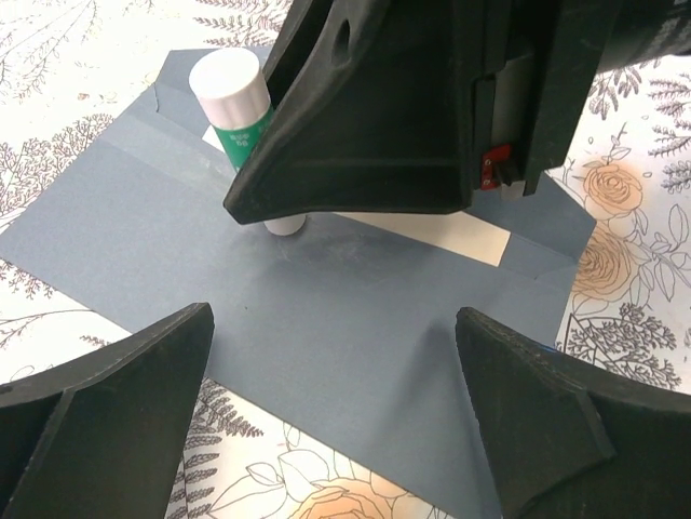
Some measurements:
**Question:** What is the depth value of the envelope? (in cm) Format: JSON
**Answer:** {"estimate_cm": 16}

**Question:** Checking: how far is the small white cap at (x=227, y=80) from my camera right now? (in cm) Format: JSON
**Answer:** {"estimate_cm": 11}

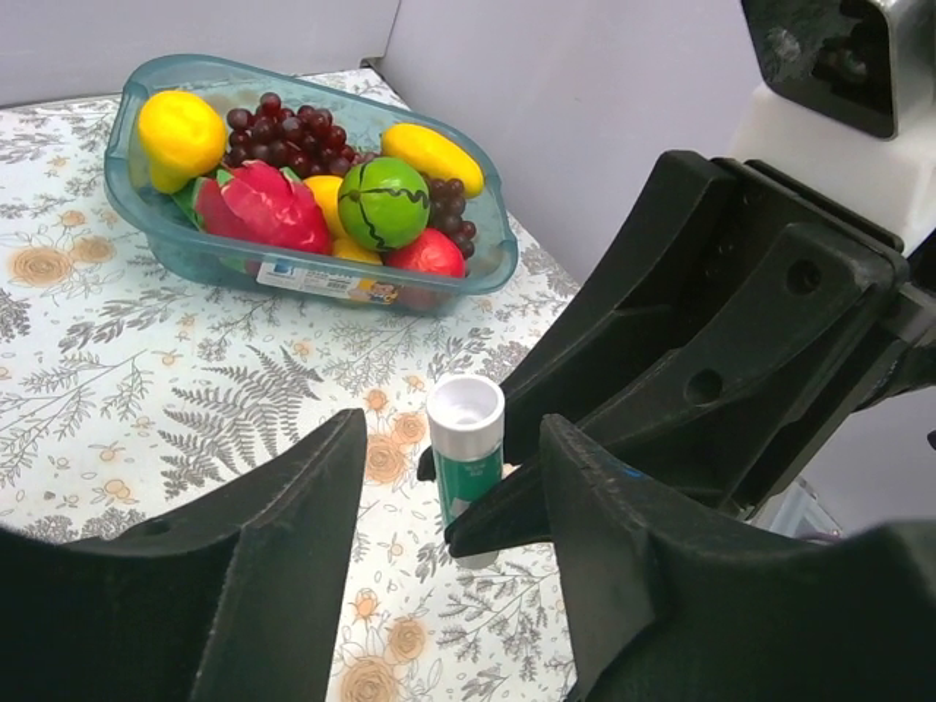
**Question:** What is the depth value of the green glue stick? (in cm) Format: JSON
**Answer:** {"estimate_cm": 15}

